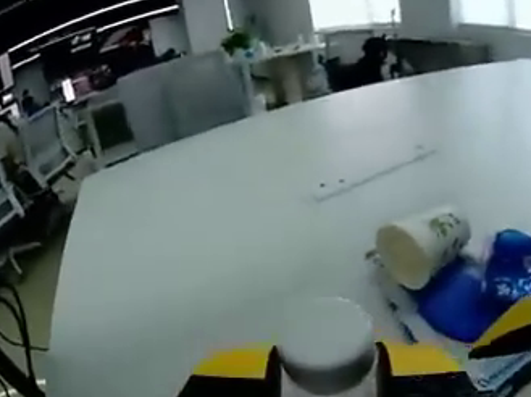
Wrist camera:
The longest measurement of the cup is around 9 cm.
